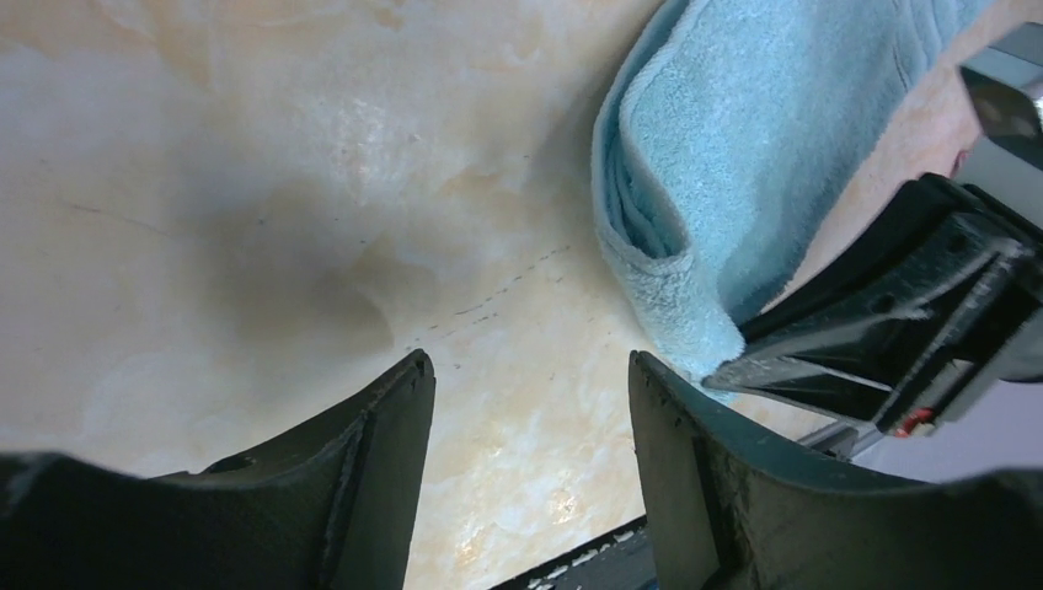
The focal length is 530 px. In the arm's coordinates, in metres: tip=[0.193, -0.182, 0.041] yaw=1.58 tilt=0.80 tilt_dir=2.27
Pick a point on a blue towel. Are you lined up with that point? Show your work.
Blue towel: pixel (761, 85)
Where the gripper would land if it went straight down: (466, 323)
Offset right in the picture ≈ 0.131 m
Offset up in the picture ≈ 0.072 m
Picture right, in the arm's axes = (cos(yaw), sin(yaw)) = (cos(1.58), sin(1.58)) = (-0.009, 1.000)
Picture up, in the arm's axes = (-sin(yaw), cos(yaw)) = (-1.000, -0.009)
Move = offset right · picture right + offset up · picture up = 0.131 · (-0.009, 1.000) + 0.072 · (-1.000, -0.009) = (-0.073, 0.130) m
Goal = tip + move = (0.193, -0.182) + (-0.073, 0.130) = (0.120, -0.052) m
Length of the move = √((-0.073)² + 0.130²) = 0.149 m
Lined up (within 0.02 m)? 0.149 ≥ 0.02, so no
